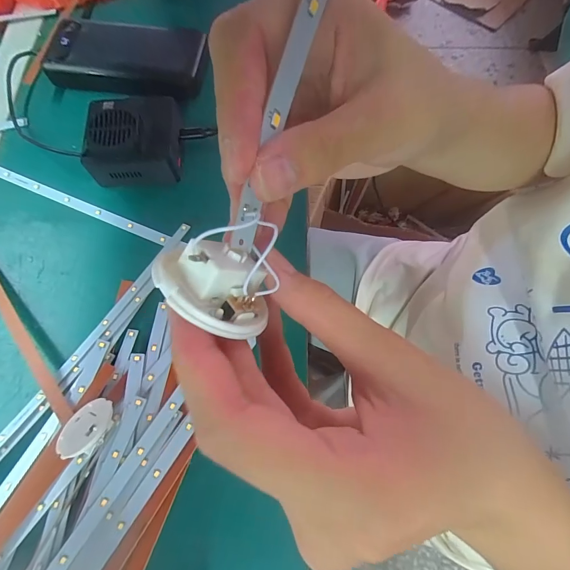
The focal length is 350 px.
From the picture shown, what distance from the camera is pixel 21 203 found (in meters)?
0.310

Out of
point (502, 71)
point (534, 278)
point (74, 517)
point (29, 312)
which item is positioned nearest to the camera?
point (74, 517)

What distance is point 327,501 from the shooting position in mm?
78

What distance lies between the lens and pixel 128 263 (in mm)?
297

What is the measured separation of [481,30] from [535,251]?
61.73 inches

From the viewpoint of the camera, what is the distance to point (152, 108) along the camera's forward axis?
31.4 cm

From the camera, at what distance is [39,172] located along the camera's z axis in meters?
0.319

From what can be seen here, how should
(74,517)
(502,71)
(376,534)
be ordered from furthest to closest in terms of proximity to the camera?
(502,71) → (74,517) → (376,534)

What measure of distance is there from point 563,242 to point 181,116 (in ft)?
1.062

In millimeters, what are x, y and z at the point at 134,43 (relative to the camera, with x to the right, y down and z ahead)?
(-146, -235, 336)

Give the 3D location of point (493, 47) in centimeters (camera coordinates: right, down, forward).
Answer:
(81.2, -92.7, 134.7)

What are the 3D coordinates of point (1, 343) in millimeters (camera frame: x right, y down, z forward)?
(-222, 46, 270)

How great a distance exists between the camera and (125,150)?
0.284 meters

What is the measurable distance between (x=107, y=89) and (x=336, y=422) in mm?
385

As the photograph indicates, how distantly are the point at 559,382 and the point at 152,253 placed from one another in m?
0.315

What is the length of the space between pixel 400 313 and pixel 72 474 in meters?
0.321

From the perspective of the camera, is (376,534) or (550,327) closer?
(376,534)

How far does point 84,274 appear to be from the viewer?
29.3cm

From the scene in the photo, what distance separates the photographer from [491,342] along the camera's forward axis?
288 mm

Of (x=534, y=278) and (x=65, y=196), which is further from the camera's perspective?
(x=65, y=196)

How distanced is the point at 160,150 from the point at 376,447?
29.3 centimetres

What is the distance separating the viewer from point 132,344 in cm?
27.0

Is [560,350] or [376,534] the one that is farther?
[560,350]
